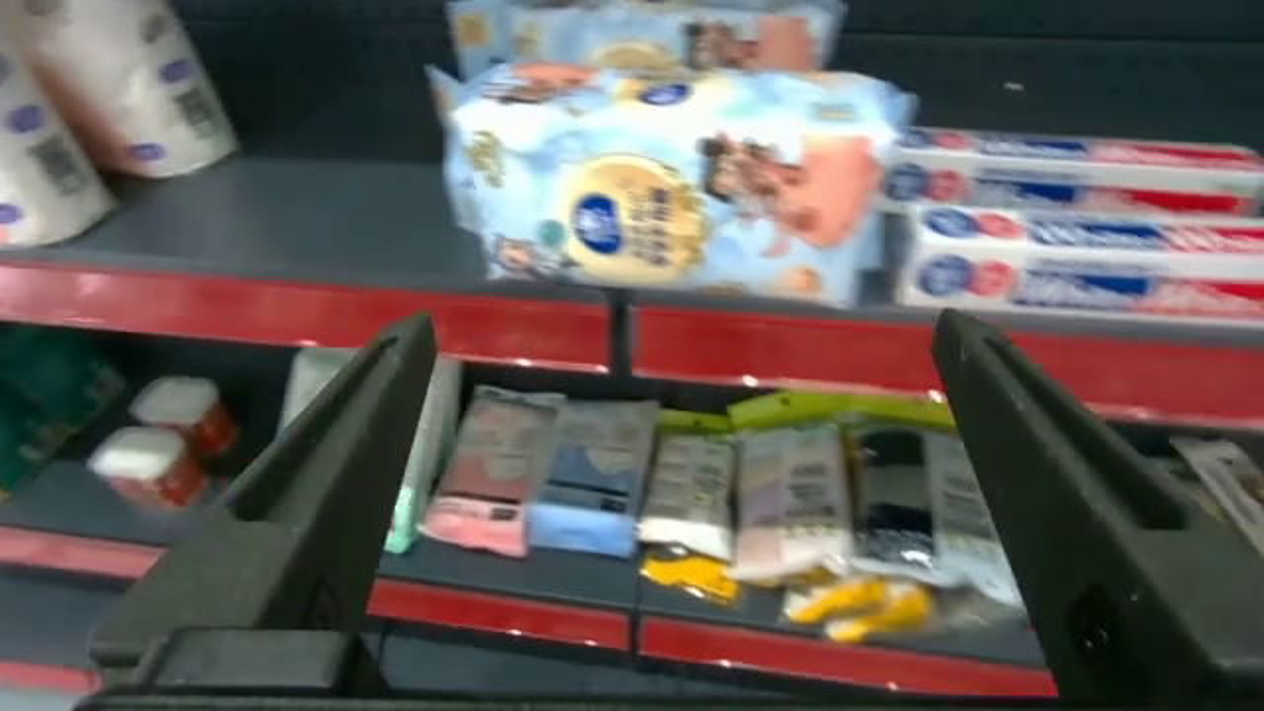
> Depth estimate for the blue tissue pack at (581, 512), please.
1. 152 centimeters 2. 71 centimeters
2. 71 centimeters
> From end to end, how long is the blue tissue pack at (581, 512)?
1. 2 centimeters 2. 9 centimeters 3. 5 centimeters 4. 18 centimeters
4. 18 centimeters
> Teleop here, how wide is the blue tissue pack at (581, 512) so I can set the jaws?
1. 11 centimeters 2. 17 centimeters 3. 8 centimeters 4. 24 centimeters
1. 11 centimeters
